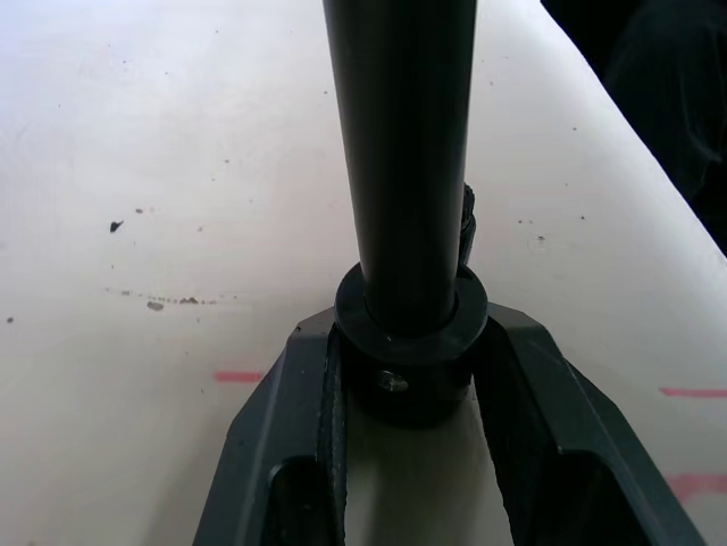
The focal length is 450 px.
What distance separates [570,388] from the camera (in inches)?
2.55

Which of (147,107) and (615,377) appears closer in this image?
(615,377)

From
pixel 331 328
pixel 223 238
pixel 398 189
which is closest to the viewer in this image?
pixel 398 189

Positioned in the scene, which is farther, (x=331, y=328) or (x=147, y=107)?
(x=147, y=107)

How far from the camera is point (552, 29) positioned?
0.235m

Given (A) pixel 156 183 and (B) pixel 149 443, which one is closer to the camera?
(B) pixel 149 443

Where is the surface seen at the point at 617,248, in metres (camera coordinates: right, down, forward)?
(0.073, -0.006, 0.130)

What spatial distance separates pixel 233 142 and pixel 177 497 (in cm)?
11.7

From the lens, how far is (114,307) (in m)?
0.111

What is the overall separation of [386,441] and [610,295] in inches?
2.83

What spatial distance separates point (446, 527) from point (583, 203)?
10.8 cm

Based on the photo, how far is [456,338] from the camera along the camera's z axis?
0.075 metres

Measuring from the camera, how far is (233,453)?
60mm

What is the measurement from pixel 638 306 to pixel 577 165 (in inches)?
2.47

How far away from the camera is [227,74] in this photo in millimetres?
192

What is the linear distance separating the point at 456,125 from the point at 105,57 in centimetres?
20.8

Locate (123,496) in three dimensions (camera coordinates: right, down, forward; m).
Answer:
(-0.044, 0.042, 0.082)

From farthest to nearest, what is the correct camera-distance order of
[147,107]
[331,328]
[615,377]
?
[147,107], [615,377], [331,328]

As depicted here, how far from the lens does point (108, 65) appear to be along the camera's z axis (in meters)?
0.197

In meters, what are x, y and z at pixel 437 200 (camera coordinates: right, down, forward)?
(0.010, -0.009, 0.061)

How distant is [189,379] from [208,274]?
3.1 centimetres

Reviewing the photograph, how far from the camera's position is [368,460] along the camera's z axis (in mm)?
88

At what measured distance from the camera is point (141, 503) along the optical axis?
0.267 ft
